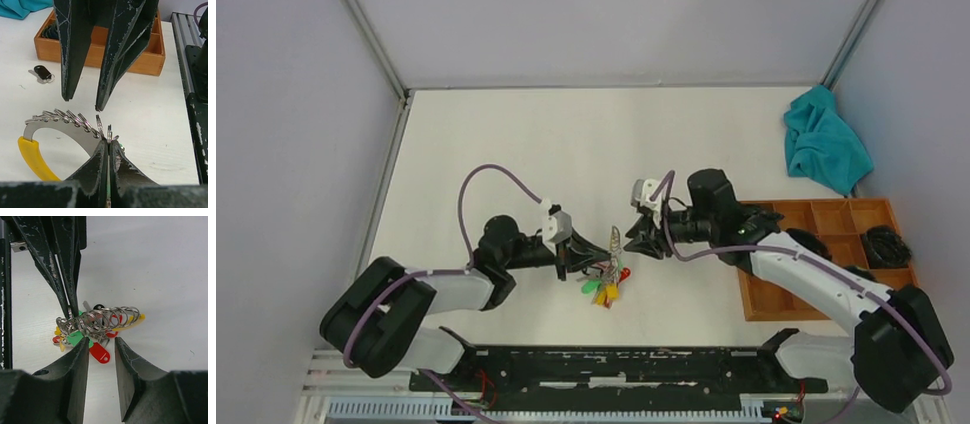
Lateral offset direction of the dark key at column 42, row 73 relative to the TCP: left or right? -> Left, no doubt.
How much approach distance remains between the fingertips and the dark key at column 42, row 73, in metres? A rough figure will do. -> Roughly 0.24 m ahead of the tips.
